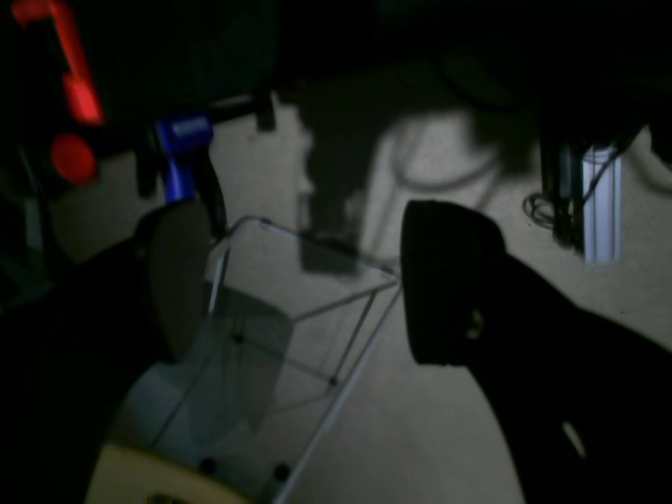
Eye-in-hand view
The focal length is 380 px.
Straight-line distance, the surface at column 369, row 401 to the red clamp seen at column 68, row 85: 101.2 centimetres.
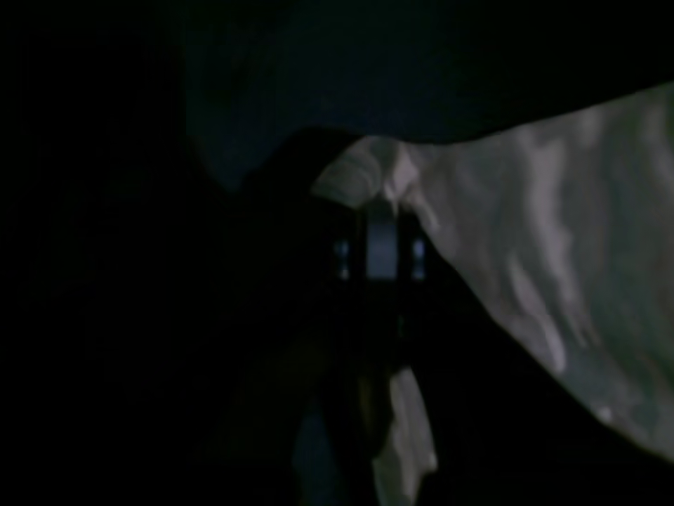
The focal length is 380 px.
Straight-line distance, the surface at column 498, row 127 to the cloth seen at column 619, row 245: 8.1 centimetres.
